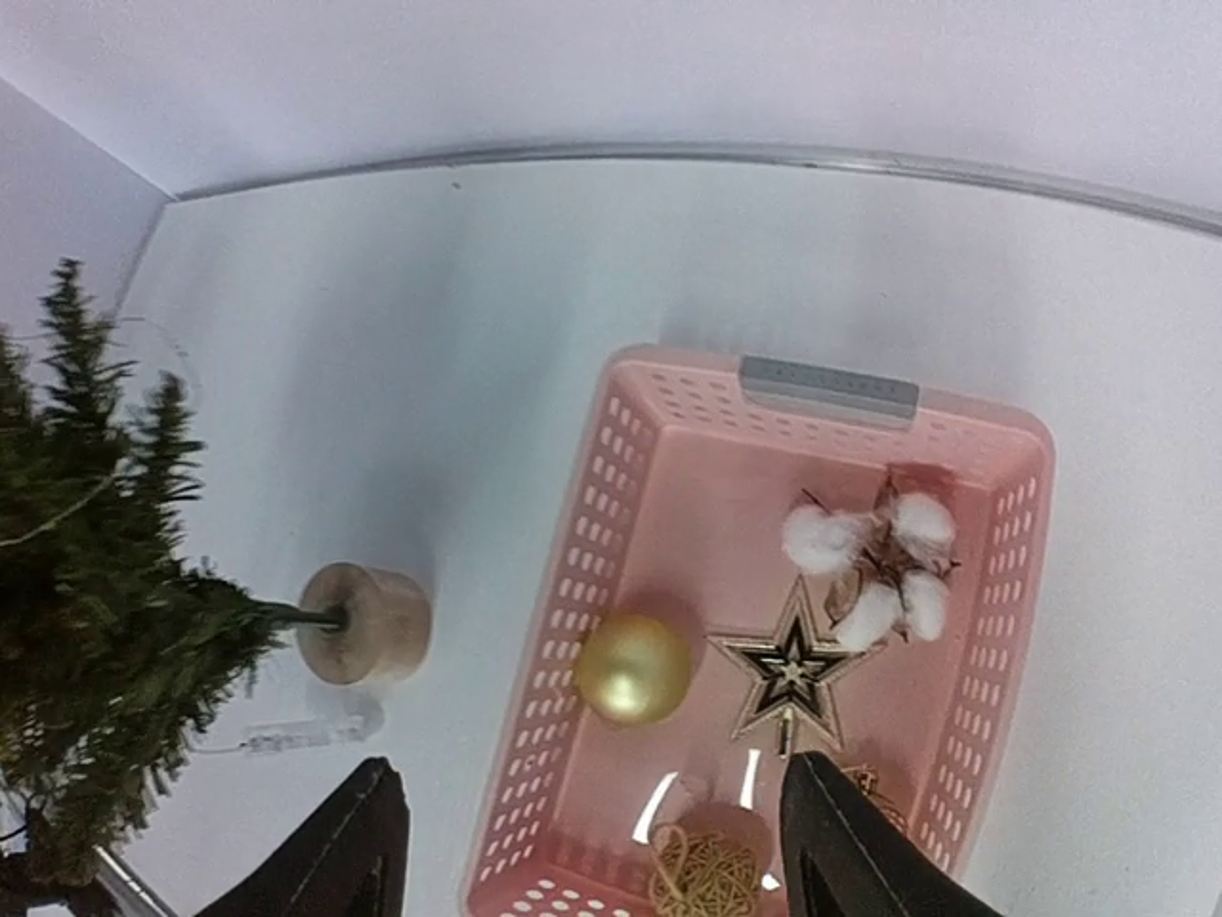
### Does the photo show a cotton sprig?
Yes

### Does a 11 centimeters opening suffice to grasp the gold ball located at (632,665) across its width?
Yes

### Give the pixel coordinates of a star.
(787,673)

